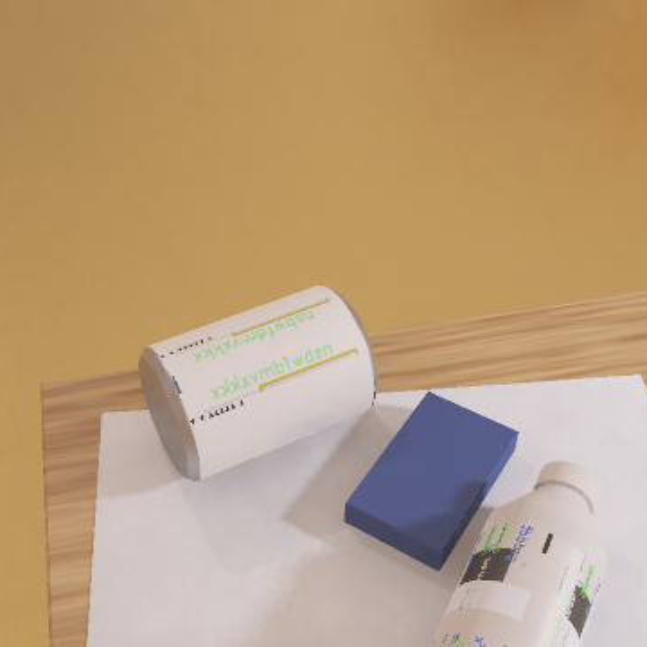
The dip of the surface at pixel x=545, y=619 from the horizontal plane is 25 deg.
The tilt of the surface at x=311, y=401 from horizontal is 73 deg.
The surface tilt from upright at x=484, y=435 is 90 deg.
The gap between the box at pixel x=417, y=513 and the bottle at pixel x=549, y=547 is 0.014 m.
